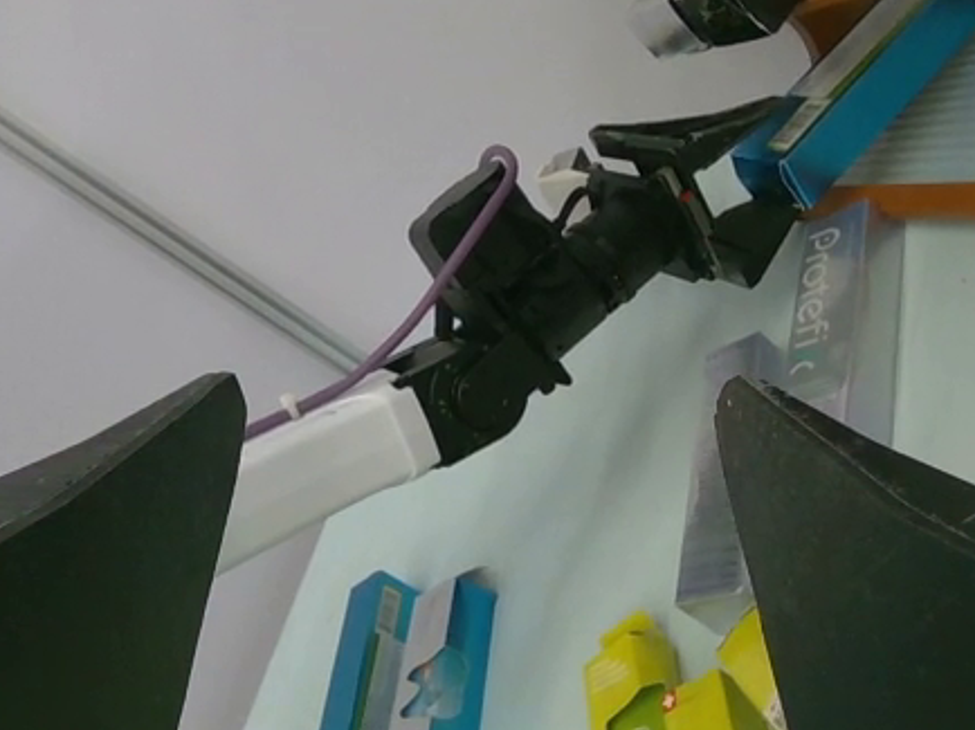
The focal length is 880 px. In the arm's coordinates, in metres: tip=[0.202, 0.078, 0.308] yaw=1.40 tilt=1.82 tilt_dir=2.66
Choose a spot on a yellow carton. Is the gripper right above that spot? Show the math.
Yellow carton: at (632, 674)
Going straight down, the gripper lands: below the image
Error right in the image ≈ -0.181 m
Error up in the image ≈ 0.186 m
Image right, in the arm's axes = (cos(yaw), sin(yaw)) = (cos(1.40), sin(1.40)) = (0.170, 0.985)
Image up, in the arm's axes = (-sin(yaw), cos(yaw)) = (-0.985, 0.170)
Move = error right * image right + error up * image up = -0.181 * (0.170, 0.985) + 0.186 * (-0.985, 0.170) = (-0.214, -0.147) m
Goal = tip + move = (0.202, 0.078) + (-0.214, -0.147) = (-0.012, -0.069) m
Distance to move = sqrt((-0.214)^2 + (-0.147)^2) = 0.260 m
Lined up (within 0.02 m)? 0.260 >= 0.02, so no
